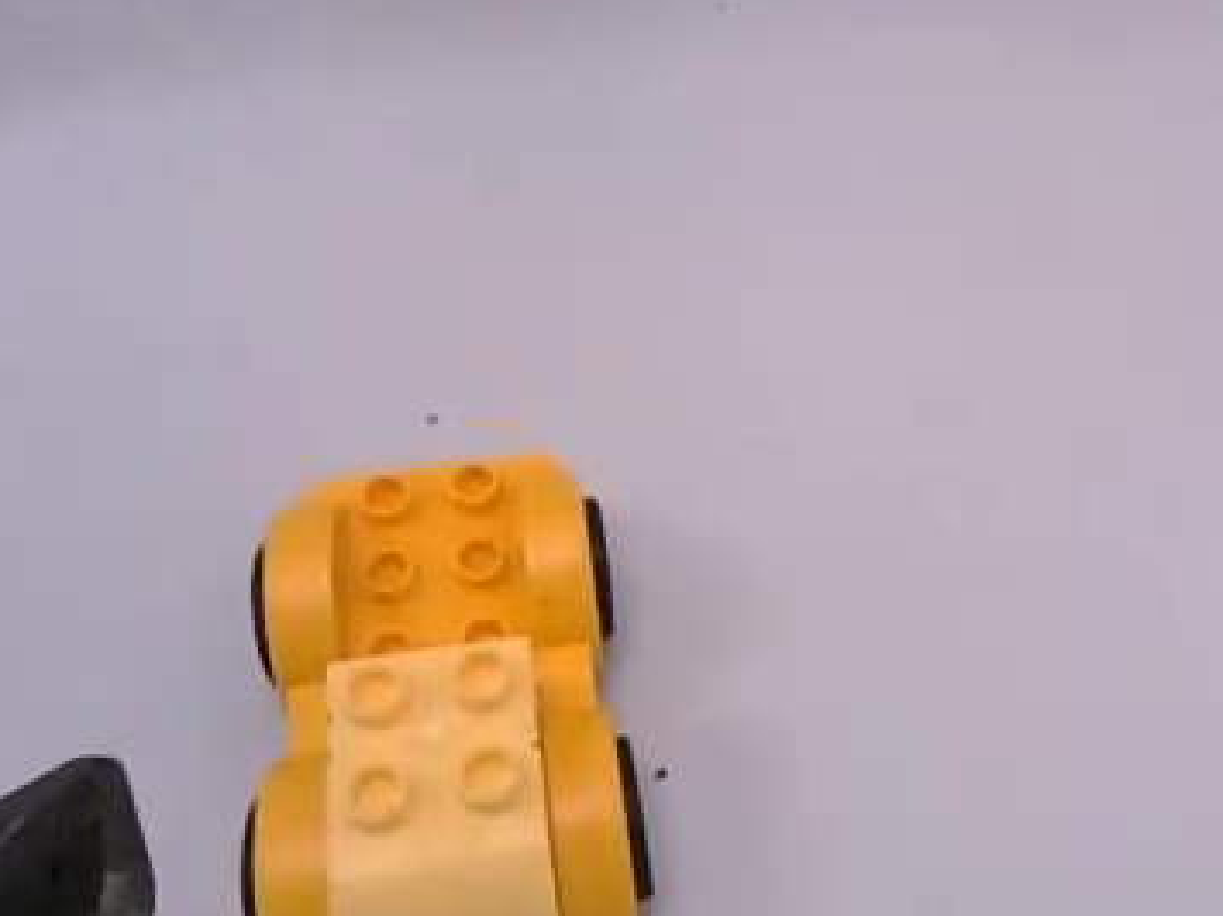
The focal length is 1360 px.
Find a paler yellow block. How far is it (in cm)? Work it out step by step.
Position in the image: (446, 859)
Endpoints: (246, 861), (634, 797)
Size in pixels = √((634 − 246)² + (861 − 797)²) = 393 px
Physical size ≈ 5.8 cm
Depth = focal length × physical size ÷ size in pixels = 1360 × 5.8 ÷ 393 = 20.1 cm
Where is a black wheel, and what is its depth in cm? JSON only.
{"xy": [632, 790], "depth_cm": 21.6}
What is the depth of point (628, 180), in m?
0.34
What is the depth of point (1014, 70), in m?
0.38
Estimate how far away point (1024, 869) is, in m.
0.24
